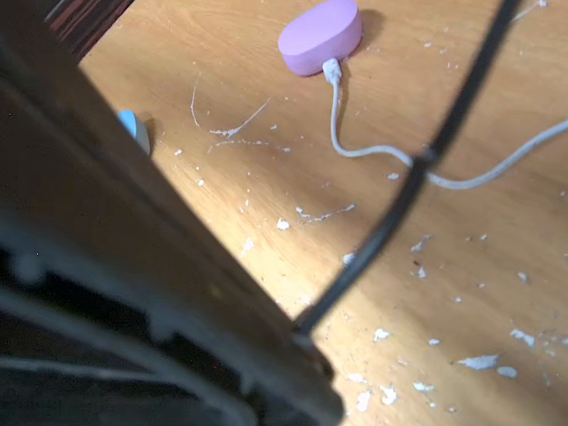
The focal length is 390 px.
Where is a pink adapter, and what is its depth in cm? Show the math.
Location: (321, 35)
Edges: (308, 10), (334, 58)
Apparent span = √((334 - 308)² + (58 - 10)²) = 55 px
Real span ≈ 4.1 cm
Distance = focal length × real span / apparent span = 390 × 4.1 / 55 = 29.1 cm
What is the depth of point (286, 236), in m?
0.24
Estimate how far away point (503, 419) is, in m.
0.15
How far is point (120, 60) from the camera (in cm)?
46.2
